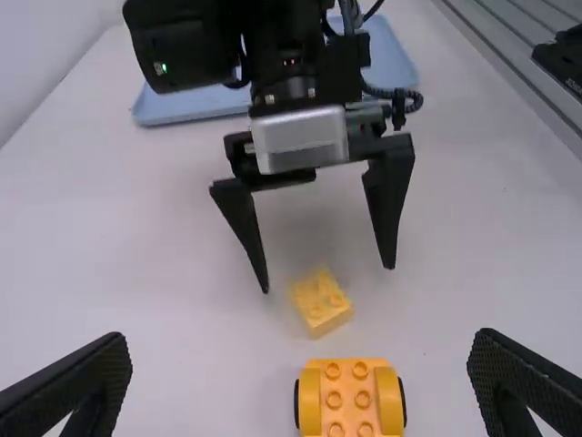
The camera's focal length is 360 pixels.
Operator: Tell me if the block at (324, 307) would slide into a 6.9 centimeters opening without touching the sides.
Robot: Yep.
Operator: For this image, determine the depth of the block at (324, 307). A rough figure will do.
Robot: That's 24 centimeters.
